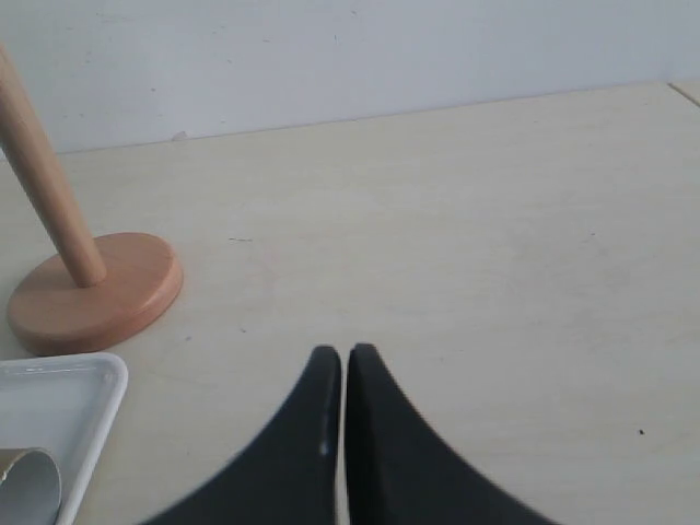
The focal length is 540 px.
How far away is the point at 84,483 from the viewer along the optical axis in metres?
0.293

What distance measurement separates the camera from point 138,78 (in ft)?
2.047

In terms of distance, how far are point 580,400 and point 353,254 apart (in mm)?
201

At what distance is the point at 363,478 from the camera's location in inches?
3.10

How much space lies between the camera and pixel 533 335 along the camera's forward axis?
345 mm

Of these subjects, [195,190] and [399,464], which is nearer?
[399,464]

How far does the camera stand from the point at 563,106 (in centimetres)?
61.3

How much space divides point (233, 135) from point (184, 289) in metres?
0.292

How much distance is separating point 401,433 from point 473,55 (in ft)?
1.951

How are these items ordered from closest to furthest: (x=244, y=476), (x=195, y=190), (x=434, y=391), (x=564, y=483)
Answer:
(x=244, y=476), (x=564, y=483), (x=434, y=391), (x=195, y=190)

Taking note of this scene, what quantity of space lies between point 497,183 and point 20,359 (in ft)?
1.351

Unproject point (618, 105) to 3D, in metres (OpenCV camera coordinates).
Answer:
(0.297, -0.148, 0.598)

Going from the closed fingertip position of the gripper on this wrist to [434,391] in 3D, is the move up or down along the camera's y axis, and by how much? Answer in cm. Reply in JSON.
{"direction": "down", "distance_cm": 5.8}

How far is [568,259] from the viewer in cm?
40.1

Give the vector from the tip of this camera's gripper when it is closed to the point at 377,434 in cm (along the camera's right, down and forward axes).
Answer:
(0.5, -0.3, -3.9)

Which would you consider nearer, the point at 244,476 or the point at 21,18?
the point at 244,476

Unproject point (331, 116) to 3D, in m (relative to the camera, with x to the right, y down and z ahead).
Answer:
(-0.020, -0.150, 0.653)

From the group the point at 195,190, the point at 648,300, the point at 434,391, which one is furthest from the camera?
the point at 195,190

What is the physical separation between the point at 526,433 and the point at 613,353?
0.080 metres

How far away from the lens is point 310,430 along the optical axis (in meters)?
0.081

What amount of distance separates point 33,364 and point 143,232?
16.5 cm

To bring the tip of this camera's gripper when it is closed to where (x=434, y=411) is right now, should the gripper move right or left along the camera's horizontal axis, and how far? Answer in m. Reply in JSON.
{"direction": "right", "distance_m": 0.050}

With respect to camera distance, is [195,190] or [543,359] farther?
[195,190]

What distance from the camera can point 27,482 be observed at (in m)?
0.268

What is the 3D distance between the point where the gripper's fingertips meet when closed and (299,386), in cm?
2.7

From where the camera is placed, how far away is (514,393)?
0.312 meters

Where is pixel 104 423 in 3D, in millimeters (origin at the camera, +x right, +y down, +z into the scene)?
(-145, 109, 323)
